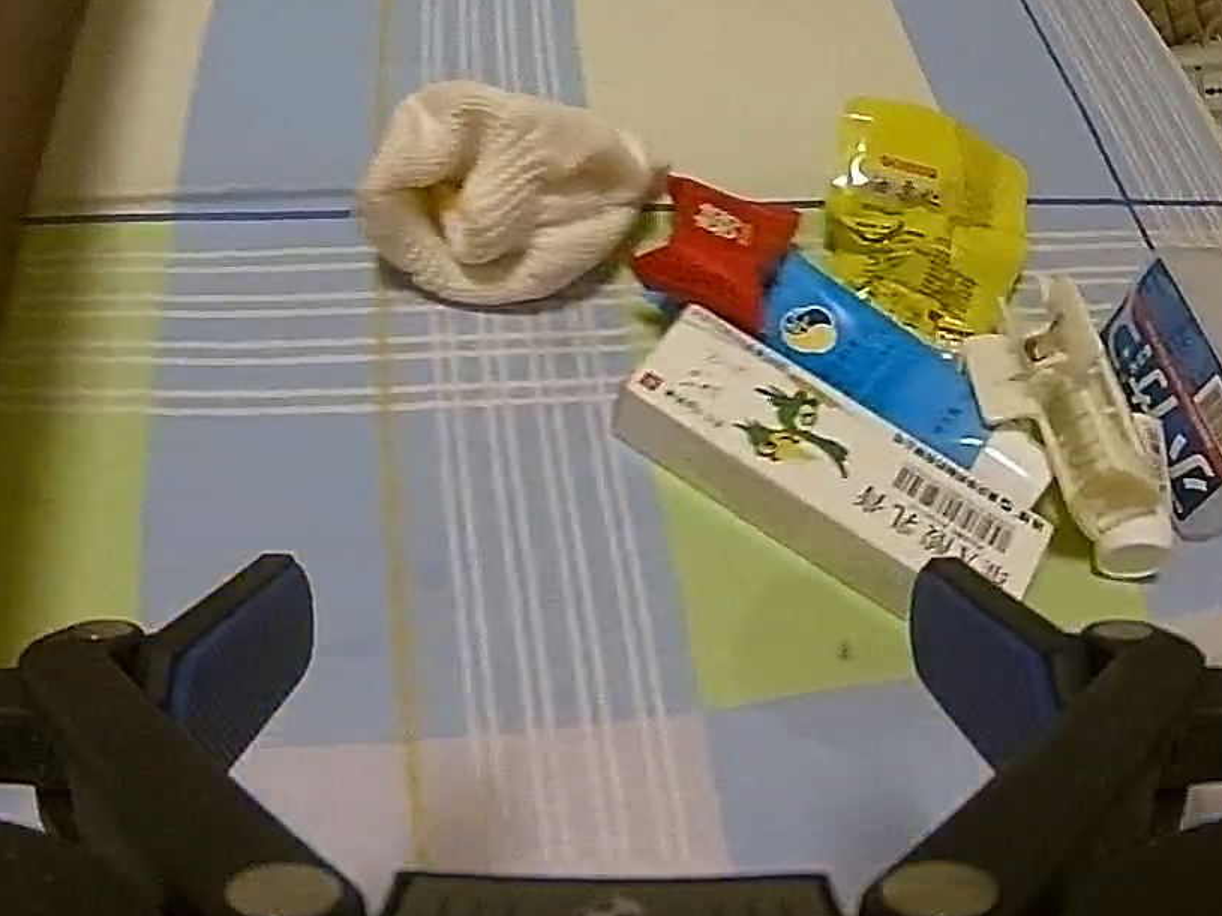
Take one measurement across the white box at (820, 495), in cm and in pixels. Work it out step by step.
Physical span ≈ 4.4 cm
Opposite edges: (789, 547), (871, 415)
Span in pixels = √((871 - 789)² + (547 - 415)²) = 155 px
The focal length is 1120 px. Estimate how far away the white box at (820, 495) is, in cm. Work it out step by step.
Depth = focal length · physical span / span in pixels = 1120 · 4.4 / 155 = 31.8 cm
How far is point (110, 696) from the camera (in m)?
0.08
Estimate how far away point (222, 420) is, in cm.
30.8
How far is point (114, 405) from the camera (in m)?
0.30
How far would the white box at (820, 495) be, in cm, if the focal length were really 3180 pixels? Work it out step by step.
Depth = focal length · physical span / span in pixels = 3180 · 4.4 / 155 = 90.3 cm
